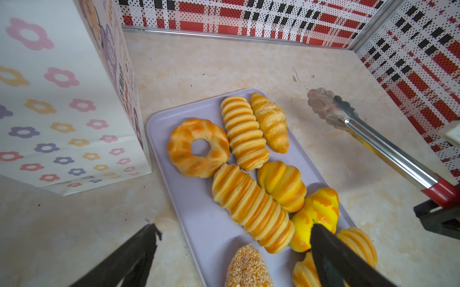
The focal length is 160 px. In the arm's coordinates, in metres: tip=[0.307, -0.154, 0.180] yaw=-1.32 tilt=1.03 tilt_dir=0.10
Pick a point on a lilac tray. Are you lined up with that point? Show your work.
Lilac tray: pixel (214, 236)
Spot straight below the gripper: (204, 241)
Gap right in the image ≈ 0.015 m
Gap up in the image ≈ 0.006 m
Image right, in the arm's axes = (cos(yaw), sin(yaw)) = (cos(-1.32), sin(-1.32)) = (0.248, -0.969)
Image up, in the arm's axes = (-sin(yaw), cos(yaw)) = (0.969, 0.248)
Move = gap right · image right + gap up · image up = 0.015 · (0.248, -0.969) + 0.006 · (0.969, 0.248) = (0.010, -0.013) m
Goal = tip + move = (0.307, -0.154) + (0.010, -0.013) = (0.317, -0.167) m
Length of the move = √(0.010² + (-0.013)²) = 0.016 m
Lined up (within 0.02 m)? 0.016 < 0.02, so yes
